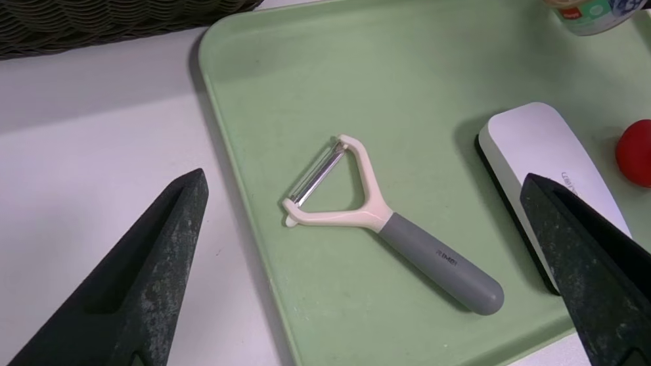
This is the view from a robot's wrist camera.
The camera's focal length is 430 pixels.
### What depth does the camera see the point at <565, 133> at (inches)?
11.2in

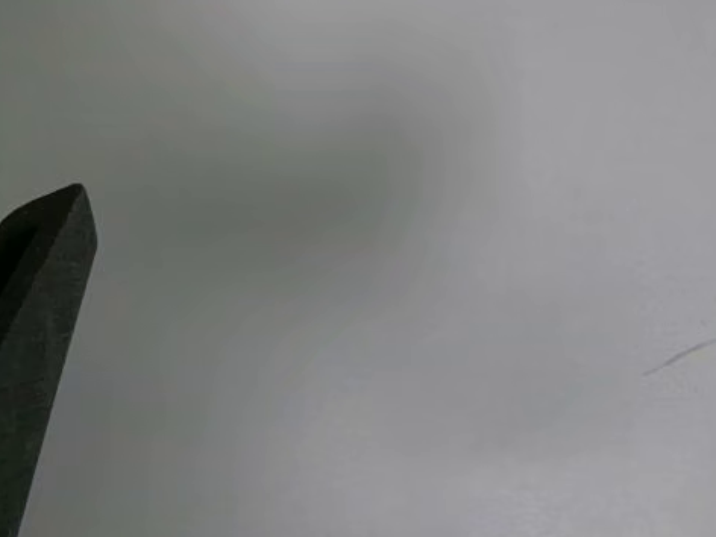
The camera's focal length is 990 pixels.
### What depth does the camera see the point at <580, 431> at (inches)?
10.4in

